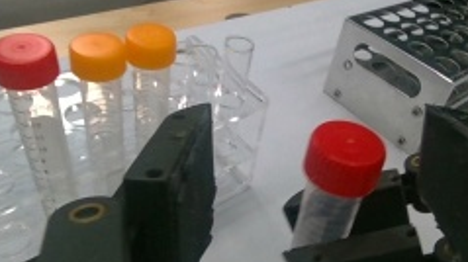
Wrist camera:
Would the orange cap seen at (x=151, y=38) need a longer hook than the red cap seen at (x=347, y=153) to pull it in to the camera? yes
If a scanner moves across this frame right to left, which of the red cap seen at (x=347, y=153) or the orange cap seen at (x=151, y=38) gets scanned earlier? the red cap
If y counts upward from the bottom of the image, does max(y of the red cap seen at (x=347, y=153), y of the orange cap seen at (x=151, y=38)) equal the y of the red cap seen at (x=347, y=153)? no
Rotate the picture 270 degrees clockwise. Does the orange cap seen at (x=151, y=38) end up above or below the red cap seen at (x=347, y=153)? below
